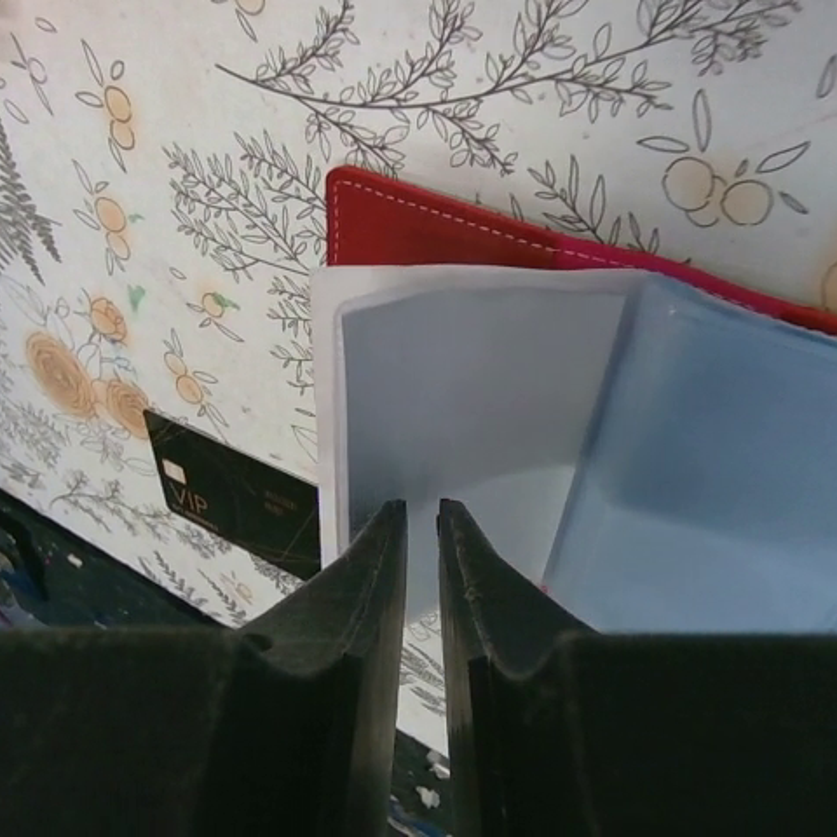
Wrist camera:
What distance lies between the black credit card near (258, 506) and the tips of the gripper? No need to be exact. 0.12 metres.
